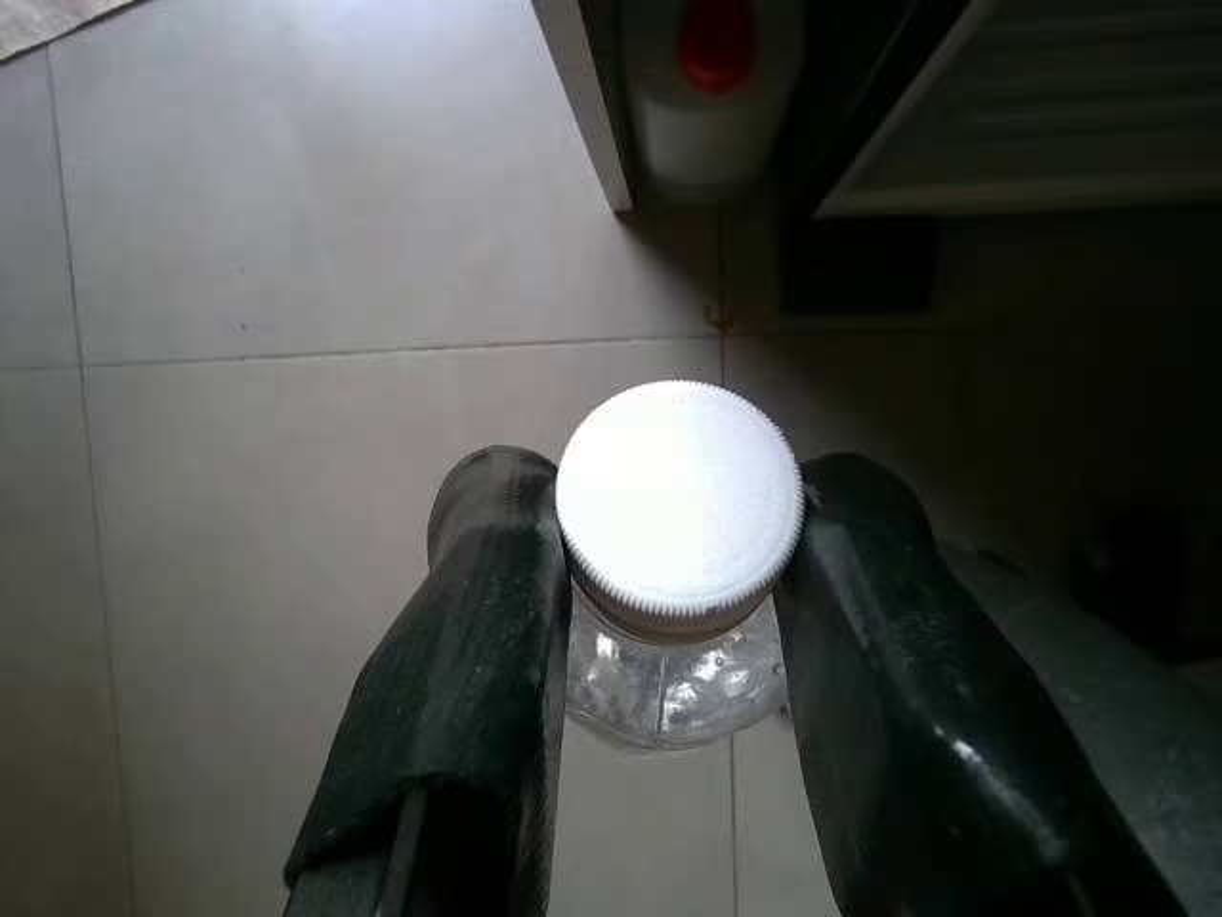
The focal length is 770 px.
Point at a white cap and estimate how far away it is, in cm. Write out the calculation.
Pixel: (680, 482)
Opposite edges: (647, 384), (717, 632)
Span in the image = √((717 - 647)² + (632 - 384)²) = 258 px
Actual span ≈ 2.9 cm
Distance = focal length · actual span / span in the image = 770 · 2.9 / 258 = 8.7 cm
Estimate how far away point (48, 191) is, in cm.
68.4
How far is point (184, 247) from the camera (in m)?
0.67
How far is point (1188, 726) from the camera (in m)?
0.11
